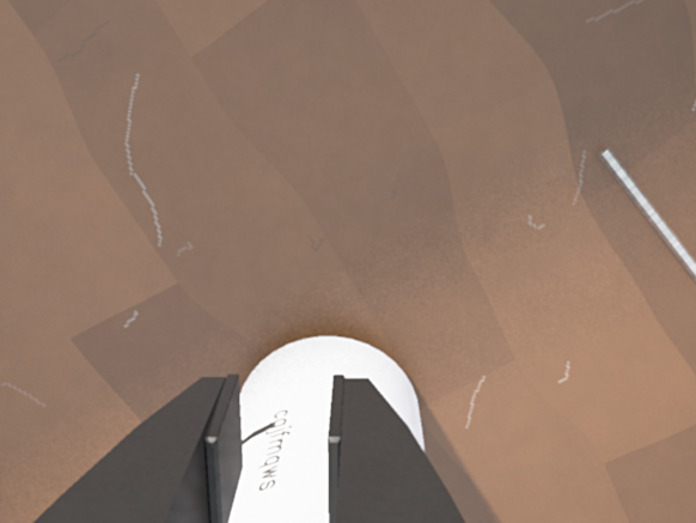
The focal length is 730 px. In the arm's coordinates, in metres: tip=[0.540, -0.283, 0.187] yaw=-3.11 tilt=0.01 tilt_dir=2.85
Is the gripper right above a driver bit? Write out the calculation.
Driver bit: at (652, 214)
Where the gripper would land: (324, 212)
Gap right in the picture ≈ 0.089 m
Gap up in the picture ≈ 0.001 m
Picture right, in the arm's axes = (cos(yaw), sin(yaw)) = (cos(-3.11), sin(-3.11)) = (-1.000, -0.032)
Picture up, in the arm's axes = (-sin(yaw), cos(yaw)) = (0.032, -1.000)
Move = gap right × picture right + gap up × picture up = 0.089 × (-1.000, -0.032) + 0.001 × (0.032, -1.000) = (-0.089, -0.004) m
New position = tip + move = (0.540, -0.283) + (-0.089, -0.004) = (0.451, -0.287) m
Distance to move = √((-0.089)² + (-0.004)²) = 0.089 m
Lined up (within 0.02 m)? 0.089 ≥ 0.02, so no
